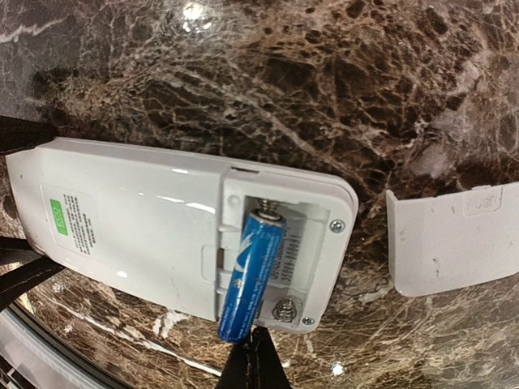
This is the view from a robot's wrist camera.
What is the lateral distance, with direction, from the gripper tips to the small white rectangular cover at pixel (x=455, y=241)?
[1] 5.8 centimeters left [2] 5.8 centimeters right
[2]
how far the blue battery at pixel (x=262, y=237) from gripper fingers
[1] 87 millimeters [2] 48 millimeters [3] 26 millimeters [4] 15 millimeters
[2]
